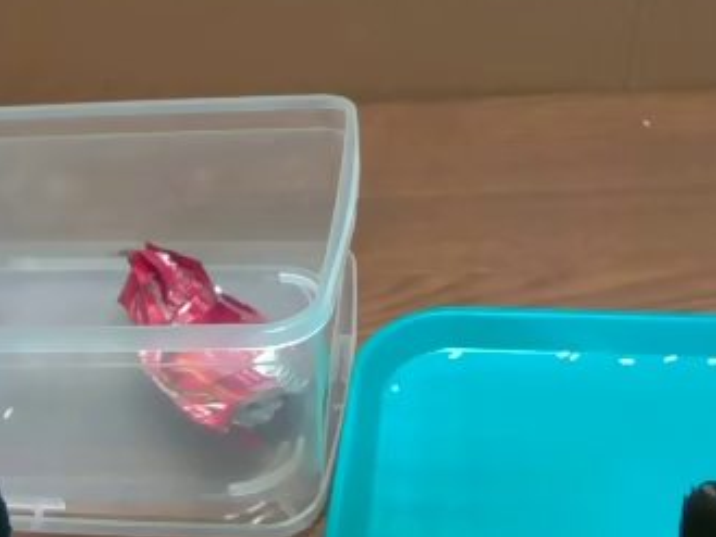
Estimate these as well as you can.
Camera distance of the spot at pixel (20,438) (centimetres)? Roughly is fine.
31 centimeters
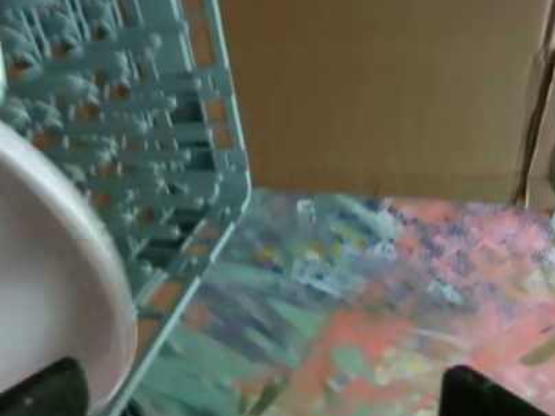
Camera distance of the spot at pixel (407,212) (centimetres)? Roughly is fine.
72 centimeters
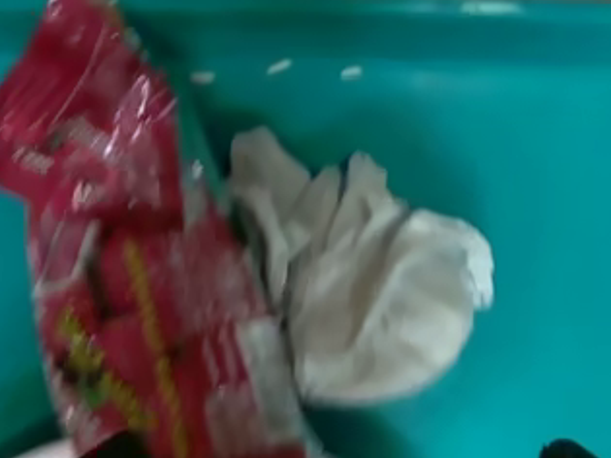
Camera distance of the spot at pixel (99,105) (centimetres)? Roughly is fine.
14 centimeters
